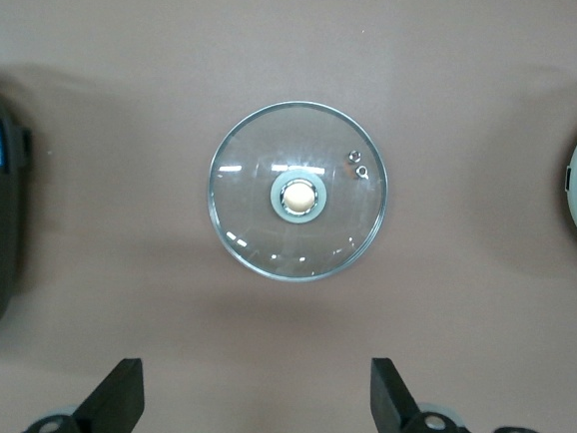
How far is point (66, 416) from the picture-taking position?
10.7cm

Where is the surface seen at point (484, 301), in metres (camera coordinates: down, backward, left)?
(0.121, -0.550, -0.279)

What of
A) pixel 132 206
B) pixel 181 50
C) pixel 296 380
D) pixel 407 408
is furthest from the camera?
pixel 296 380

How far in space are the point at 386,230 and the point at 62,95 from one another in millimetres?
467

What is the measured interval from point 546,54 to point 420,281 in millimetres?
334

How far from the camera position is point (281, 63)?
19.48 inches

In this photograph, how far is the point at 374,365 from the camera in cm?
14.5

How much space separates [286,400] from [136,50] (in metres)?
0.532

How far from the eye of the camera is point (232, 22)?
19.17 inches

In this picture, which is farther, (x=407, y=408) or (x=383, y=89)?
(x=383, y=89)

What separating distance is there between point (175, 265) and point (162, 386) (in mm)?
191

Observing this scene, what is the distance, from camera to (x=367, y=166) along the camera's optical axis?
1.696 feet

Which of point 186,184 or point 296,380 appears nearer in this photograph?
point 186,184

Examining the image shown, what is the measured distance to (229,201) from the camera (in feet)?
1.719

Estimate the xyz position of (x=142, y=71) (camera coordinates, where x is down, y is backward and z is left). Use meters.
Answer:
(-0.187, -0.496, 0.189)

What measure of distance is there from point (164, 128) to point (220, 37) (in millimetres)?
136

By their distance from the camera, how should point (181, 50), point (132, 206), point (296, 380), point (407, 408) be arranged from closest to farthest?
point (407, 408) → point (181, 50) → point (132, 206) → point (296, 380)

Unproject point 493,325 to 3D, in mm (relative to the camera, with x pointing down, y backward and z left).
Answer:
(158, -556, -296)

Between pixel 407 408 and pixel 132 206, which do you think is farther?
pixel 132 206

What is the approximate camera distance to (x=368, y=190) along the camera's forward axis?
1.715 feet

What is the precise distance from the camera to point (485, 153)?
1.690 ft

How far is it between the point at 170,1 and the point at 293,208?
0.304m

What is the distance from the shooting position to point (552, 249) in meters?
0.538
